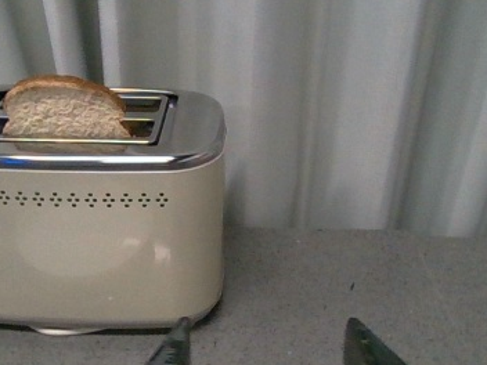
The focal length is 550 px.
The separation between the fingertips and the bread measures 0.35 metres.
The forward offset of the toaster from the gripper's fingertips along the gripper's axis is 0.29 metres.
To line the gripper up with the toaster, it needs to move 0.11 metres to the left.
